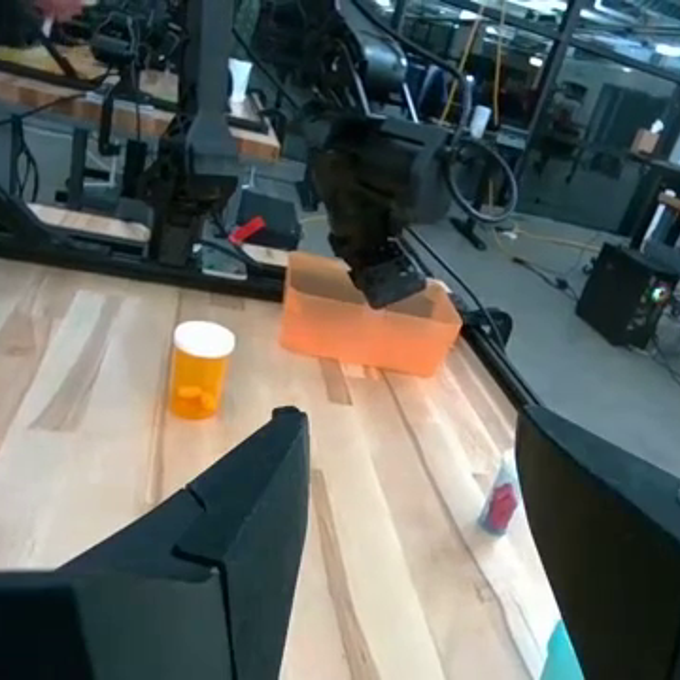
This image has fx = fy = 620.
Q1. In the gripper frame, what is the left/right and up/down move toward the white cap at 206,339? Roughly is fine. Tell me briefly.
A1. The gripper should go 13 cm left and 11 cm down.

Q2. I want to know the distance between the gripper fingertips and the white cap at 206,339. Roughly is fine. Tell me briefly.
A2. That's about 38 cm.

